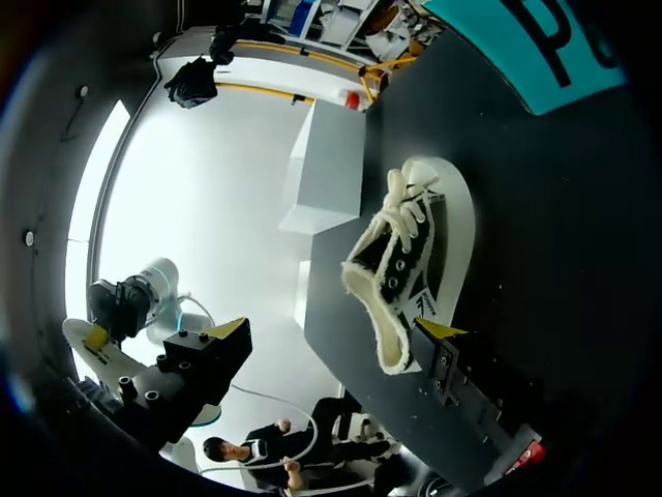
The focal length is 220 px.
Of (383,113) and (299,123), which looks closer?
(383,113)

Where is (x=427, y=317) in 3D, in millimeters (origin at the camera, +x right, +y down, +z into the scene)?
(95, 71, 194)

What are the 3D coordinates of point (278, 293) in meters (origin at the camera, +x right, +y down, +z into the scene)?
(-0.410, 0.367, 1.626)

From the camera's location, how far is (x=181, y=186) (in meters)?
1.389

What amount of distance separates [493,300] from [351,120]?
1.645ft

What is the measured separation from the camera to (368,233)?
240mm

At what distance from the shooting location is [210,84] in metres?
0.943

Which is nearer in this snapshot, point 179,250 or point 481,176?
point 481,176

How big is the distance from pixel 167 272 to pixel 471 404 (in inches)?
20.78

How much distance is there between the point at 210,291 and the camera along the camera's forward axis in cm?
144.4

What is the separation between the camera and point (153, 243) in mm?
1290

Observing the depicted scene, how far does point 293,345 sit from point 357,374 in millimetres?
1431

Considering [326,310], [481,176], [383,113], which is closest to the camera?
[481,176]

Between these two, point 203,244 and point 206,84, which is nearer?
point 206,84

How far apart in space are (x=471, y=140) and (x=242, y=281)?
5.333 ft

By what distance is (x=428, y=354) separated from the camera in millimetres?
83

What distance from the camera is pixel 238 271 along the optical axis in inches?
60.21

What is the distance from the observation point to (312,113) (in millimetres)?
450

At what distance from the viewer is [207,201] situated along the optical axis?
1.463m

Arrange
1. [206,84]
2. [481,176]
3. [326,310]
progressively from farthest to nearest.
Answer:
[206,84], [326,310], [481,176]

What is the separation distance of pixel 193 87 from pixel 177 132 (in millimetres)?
661

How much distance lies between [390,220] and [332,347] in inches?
16.70

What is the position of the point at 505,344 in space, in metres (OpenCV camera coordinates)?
(0.158, 0.089, 0.136)
